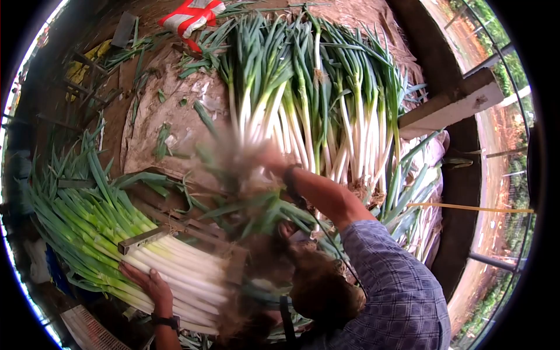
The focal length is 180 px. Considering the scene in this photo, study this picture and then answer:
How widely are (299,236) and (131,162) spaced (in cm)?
80.2

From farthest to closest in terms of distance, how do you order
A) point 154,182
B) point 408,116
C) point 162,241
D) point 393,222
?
point 154,182
point 393,222
point 408,116
point 162,241

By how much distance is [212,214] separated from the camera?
685 mm

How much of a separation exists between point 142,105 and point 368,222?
1027mm

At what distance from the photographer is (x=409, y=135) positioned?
1.862ft

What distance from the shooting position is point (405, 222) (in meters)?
0.621

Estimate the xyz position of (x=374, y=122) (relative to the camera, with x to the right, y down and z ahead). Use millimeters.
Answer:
(398, -173, 573)

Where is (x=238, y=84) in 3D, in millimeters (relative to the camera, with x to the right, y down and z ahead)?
(-131, -360, 710)

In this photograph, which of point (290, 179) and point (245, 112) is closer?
point (290, 179)

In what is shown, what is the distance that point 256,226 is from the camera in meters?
0.668

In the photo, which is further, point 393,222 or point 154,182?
point 154,182

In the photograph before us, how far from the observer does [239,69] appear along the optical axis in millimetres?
701

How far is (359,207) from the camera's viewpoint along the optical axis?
304 mm

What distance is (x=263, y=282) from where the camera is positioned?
672 millimetres

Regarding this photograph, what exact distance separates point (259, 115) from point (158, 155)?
1.621 feet

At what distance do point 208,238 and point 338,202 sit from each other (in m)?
0.408

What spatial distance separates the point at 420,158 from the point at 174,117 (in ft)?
3.865

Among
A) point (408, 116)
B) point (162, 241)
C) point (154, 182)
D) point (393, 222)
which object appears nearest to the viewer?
point (162, 241)

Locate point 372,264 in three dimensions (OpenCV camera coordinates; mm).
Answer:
(145, 134, 192)

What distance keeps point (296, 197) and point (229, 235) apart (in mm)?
383

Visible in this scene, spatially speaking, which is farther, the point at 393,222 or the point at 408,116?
the point at 393,222

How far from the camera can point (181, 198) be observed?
71.8cm

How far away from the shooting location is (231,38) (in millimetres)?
781
